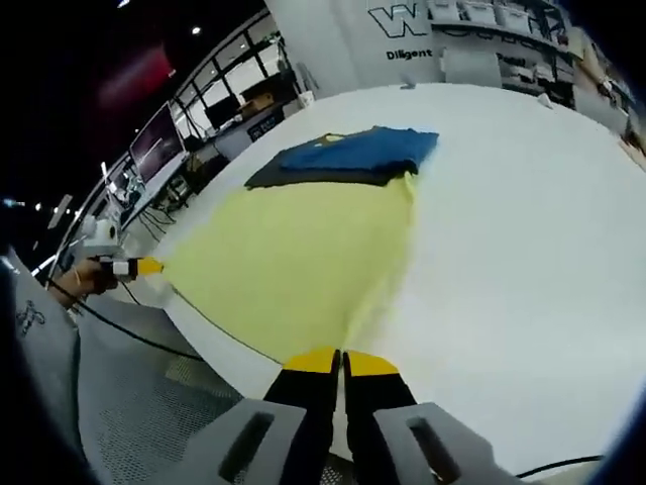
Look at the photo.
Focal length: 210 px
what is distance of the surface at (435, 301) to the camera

15.5 cm

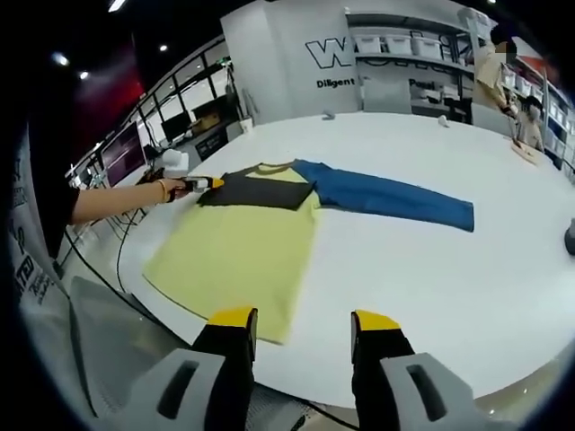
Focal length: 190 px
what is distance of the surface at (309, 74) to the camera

204.1 cm

